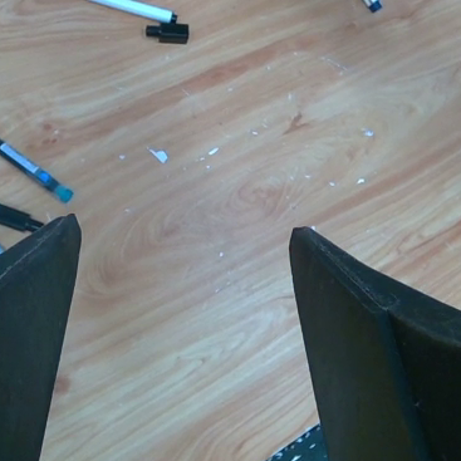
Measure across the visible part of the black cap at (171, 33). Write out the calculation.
Physical size ≈ 3.3 cm
Endpoints: (146, 33), (189, 33)
Size in pixels = 189 − 146 = 43 px
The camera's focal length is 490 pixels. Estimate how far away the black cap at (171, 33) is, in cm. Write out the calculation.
Distance = focal length × physical size / size in pixels = 490 × 3.3 / 43 = 37.6 cm
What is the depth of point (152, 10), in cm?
38.6
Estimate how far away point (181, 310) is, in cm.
34.8
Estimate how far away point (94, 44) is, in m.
0.379
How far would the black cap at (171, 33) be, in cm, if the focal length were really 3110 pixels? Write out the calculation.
Distance = focal length × physical size / size in pixels = 3110 × 3.3 / 43 = 238.7 cm
